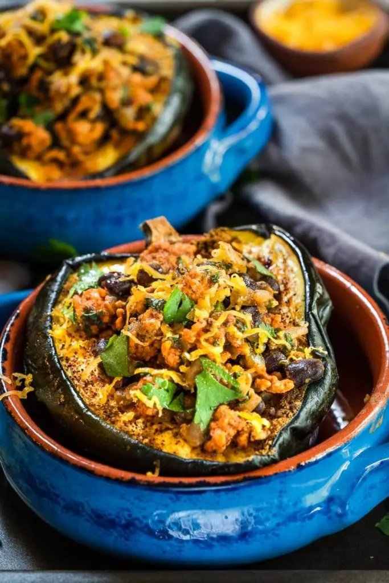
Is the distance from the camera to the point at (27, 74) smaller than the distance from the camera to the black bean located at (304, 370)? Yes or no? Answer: No.
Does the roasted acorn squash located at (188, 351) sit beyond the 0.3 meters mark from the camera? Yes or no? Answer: Yes.
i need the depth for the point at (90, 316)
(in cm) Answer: 46.3 centimeters.
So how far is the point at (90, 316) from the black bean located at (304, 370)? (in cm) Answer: 8.8 centimeters.
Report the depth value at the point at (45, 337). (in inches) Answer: 18.3 inches.
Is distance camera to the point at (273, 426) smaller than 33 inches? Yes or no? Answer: Yes.
